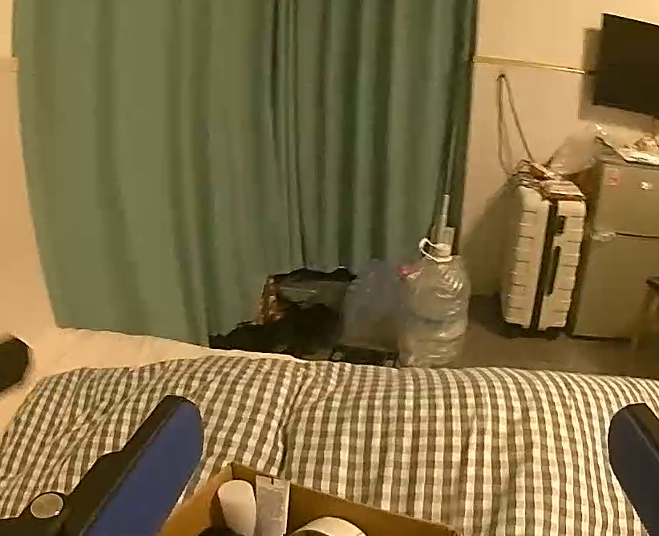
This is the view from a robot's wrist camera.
(1) Depth ordering question: the bed stand green curtains near [248, 83] in front of the checked bed cover near [569, 484] relative to the camera?
Solution: No
(2) How far does the camera sit from the white cylinder near [236, 504] in metres? Roughly is fine. Just the number.
Solution: 0.4
(3) Compare the depth of the surface at [450, 322] and the surface at [25, 4]; which is closer to the camera?
Solution: surface at [25, 4]
(4) I'm trying to figure out how much farther back the surface at [317, 28] is than the small fridge near [629, 235]. Any idea in metres? Roughly is fine. Just the number.
Solution: 0.4
